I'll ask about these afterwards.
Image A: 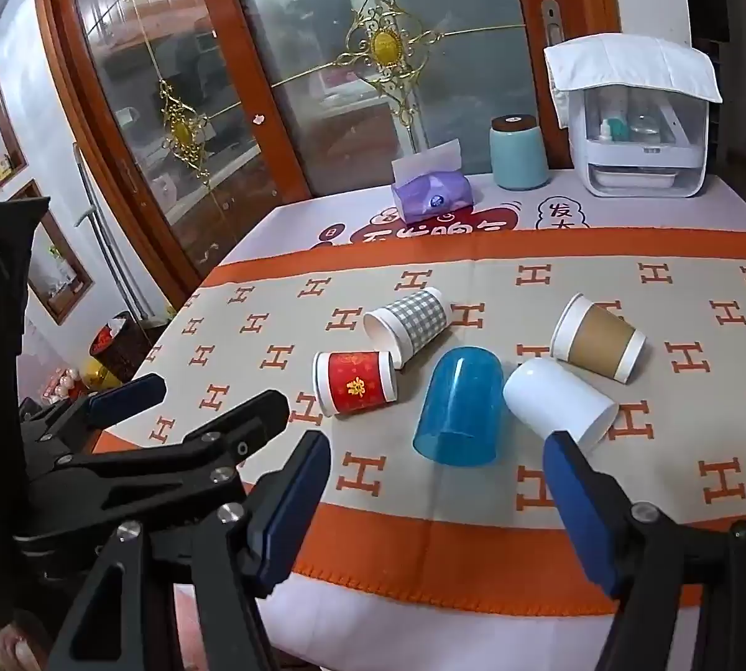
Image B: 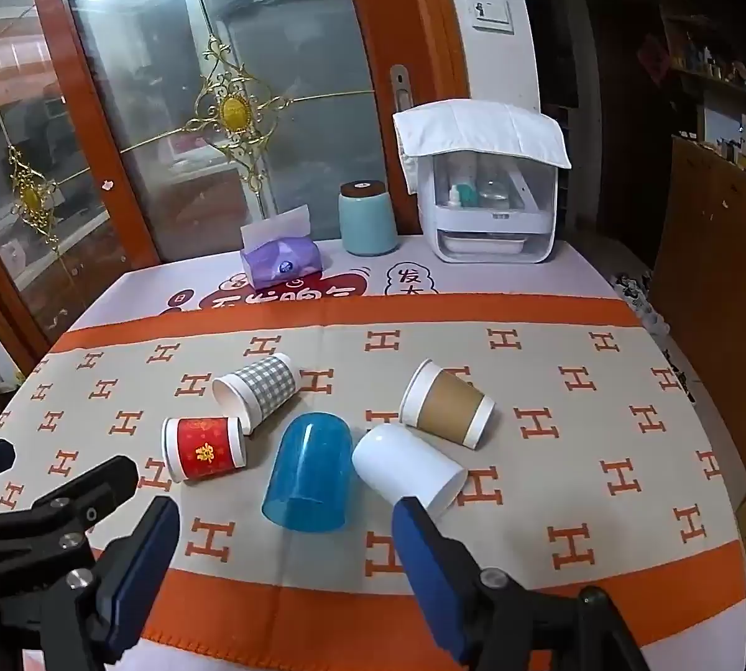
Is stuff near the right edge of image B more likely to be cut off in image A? Yes.
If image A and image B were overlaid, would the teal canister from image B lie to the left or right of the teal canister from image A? Left.
